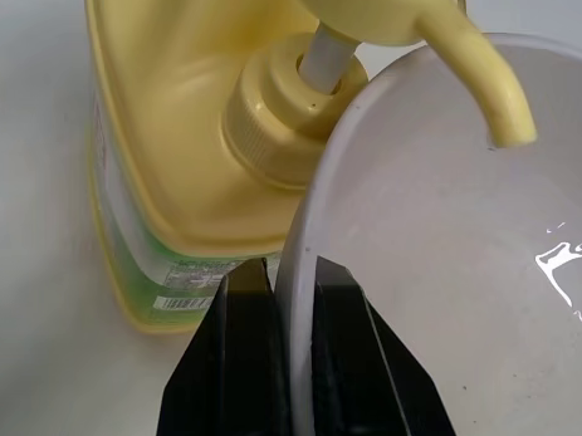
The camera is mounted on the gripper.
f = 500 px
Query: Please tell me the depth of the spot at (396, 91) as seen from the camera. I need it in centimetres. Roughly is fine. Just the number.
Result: 9
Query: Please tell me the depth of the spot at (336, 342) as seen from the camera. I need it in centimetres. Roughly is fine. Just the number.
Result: 7
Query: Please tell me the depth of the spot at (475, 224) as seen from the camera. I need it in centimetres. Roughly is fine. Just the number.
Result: 14
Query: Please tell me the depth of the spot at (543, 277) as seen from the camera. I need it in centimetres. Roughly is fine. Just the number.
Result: 15
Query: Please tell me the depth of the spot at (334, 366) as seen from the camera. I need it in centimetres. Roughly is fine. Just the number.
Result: 6
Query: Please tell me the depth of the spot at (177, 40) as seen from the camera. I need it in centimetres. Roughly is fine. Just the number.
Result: 14
